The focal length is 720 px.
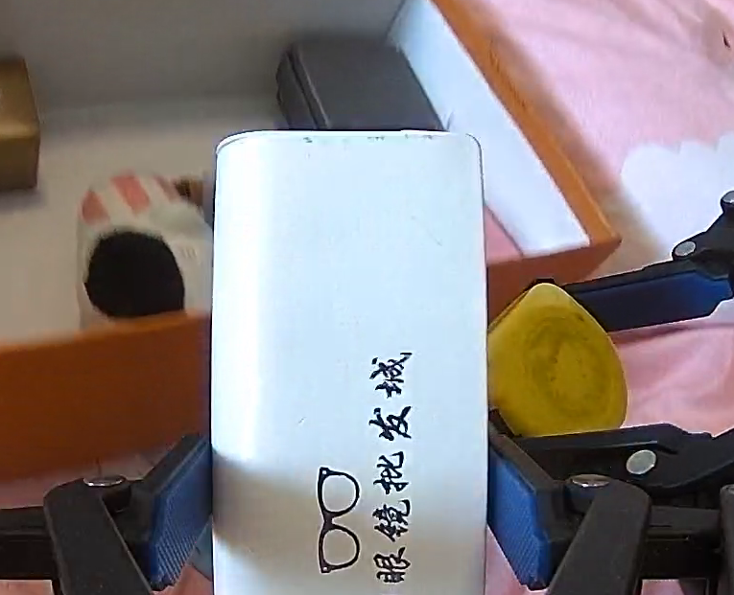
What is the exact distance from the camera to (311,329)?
0.434 feet

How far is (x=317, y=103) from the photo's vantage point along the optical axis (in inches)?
14.95

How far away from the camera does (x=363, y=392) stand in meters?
0.130

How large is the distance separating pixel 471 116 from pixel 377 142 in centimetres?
27.0

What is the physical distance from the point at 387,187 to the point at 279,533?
69 millimetres

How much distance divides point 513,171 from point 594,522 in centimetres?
30.3

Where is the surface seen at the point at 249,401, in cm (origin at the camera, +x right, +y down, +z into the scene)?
(-2.2, 2.0, 13.1)

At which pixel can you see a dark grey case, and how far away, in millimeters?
[356,90], 395 millimeters

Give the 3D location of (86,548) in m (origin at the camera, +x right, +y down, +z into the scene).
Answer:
(-0.034, 0.031, 0.080)

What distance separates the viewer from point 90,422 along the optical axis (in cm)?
23.7

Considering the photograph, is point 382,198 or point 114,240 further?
point 114,240

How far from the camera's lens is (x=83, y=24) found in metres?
0.331

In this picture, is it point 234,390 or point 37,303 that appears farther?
point 37,303

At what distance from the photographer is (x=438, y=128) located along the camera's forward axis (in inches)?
15.85

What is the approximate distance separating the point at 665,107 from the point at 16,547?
38.7cm

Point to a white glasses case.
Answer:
(351, 368)

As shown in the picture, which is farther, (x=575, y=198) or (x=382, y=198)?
(x=575, y=198)

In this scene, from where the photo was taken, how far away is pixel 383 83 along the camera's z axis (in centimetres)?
40.6

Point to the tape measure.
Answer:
(557, 368)

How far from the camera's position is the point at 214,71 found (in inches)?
15.90

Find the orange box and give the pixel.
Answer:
(44, 397)
